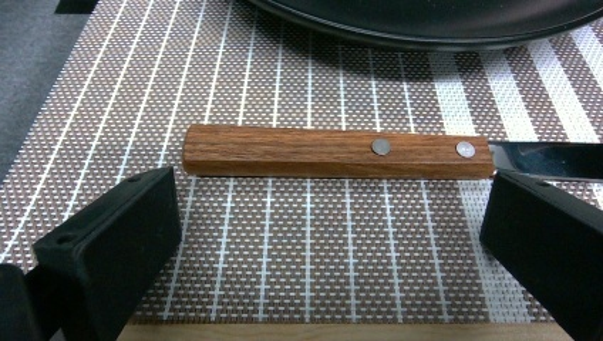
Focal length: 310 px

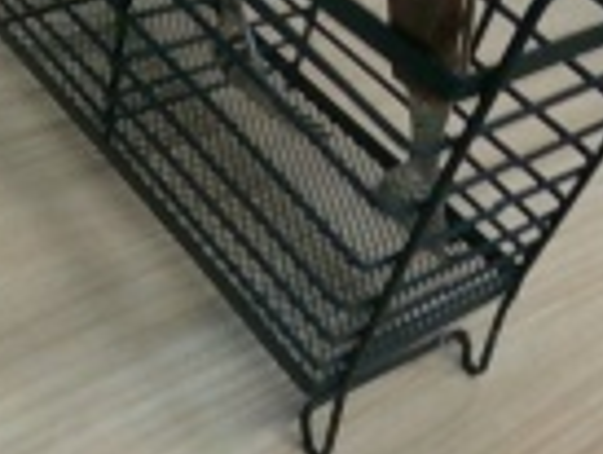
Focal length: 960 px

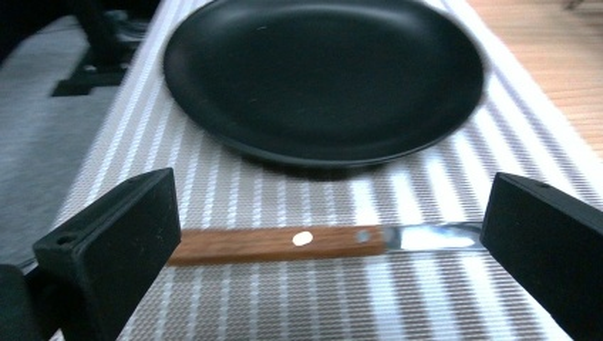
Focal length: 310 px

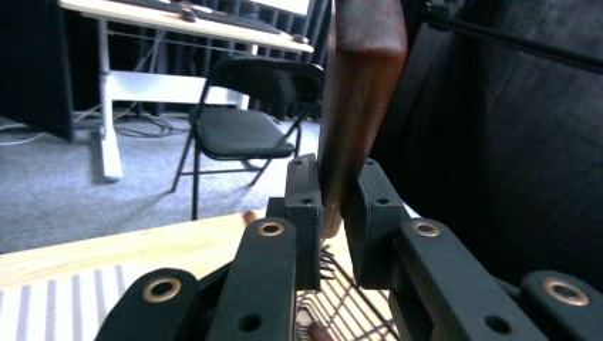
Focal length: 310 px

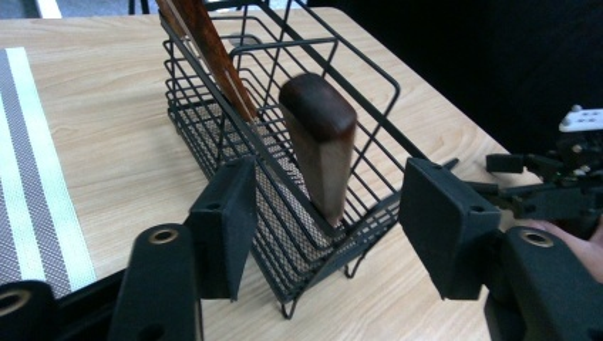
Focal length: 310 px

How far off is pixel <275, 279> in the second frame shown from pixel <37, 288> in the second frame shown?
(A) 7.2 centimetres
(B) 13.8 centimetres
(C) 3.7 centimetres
A
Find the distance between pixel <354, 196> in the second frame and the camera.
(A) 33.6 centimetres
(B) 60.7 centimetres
A
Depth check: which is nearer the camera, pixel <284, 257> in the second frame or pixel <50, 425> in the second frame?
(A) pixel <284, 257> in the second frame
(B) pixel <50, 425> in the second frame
B
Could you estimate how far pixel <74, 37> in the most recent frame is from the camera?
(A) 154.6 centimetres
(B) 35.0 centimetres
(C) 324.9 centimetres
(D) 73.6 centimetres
B
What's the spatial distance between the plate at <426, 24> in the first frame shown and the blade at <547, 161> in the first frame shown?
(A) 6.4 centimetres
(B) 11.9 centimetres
A
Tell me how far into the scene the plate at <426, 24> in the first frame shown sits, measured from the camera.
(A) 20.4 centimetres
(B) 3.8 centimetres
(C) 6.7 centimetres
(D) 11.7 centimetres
D
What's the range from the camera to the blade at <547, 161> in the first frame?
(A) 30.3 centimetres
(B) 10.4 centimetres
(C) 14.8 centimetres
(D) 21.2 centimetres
B
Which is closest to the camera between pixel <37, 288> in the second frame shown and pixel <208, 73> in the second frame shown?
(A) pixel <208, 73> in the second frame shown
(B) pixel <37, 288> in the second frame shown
B
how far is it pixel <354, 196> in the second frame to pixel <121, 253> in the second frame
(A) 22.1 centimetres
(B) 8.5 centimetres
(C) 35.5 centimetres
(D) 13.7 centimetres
B
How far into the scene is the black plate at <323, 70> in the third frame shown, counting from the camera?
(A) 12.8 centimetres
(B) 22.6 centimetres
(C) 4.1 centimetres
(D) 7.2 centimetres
B
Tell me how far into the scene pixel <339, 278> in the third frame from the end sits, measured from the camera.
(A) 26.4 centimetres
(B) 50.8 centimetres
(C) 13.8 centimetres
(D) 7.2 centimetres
C
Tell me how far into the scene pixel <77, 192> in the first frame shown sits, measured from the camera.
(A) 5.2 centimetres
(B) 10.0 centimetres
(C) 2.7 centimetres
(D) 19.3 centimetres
B
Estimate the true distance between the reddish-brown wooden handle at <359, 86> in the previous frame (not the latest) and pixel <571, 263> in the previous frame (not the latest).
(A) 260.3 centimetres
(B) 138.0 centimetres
B
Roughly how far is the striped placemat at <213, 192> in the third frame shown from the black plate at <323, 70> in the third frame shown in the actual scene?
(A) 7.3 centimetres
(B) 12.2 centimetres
B
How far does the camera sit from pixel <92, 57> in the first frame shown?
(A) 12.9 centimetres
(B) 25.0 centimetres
A
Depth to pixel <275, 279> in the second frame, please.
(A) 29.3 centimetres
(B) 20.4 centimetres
A
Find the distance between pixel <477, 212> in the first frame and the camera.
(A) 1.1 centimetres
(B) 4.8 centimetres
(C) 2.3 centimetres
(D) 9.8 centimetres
D
